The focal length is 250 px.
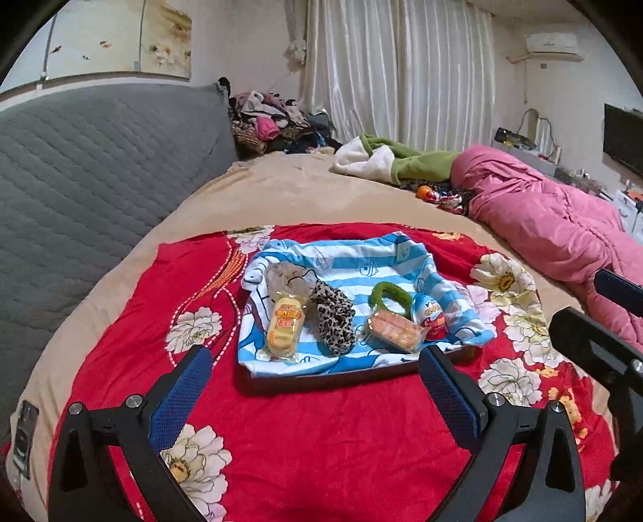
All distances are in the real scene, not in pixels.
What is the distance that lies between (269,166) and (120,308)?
3.565ft

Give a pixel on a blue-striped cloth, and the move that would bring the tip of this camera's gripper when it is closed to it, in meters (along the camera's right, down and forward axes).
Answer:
[345, 257], offset (0.050, -0.068, 0.317)

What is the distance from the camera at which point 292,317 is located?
31.9 centimetres

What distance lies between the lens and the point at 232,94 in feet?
5.450

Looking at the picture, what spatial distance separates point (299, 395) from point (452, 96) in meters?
3.070

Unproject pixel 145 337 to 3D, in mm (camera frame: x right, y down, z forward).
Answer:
(-263, 94, 306)

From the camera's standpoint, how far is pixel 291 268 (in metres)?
0.383

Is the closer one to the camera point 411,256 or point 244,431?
point 244,431

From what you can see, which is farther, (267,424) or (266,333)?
(266,333)

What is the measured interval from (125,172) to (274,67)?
2181mm

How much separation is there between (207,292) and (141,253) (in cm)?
34.8

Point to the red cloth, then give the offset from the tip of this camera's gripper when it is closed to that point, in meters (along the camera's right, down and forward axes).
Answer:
(321, 438), offset (0.005, 0.143, 0.099)

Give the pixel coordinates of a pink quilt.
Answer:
[550,224]

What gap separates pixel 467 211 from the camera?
71.1 cm

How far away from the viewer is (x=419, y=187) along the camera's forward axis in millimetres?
879

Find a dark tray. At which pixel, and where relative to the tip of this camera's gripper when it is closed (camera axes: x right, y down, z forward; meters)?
(330, 377), offset (0.014, 0.083, 0.140)

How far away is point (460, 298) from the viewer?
33.5 cm

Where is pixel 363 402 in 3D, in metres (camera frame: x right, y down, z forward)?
(0.054, 0.151, 0.264)

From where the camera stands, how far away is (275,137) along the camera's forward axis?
158.0cm

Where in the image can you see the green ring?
(389,295)

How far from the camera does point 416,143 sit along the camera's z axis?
89.62 inches

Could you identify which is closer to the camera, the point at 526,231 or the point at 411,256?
the point at 411,256
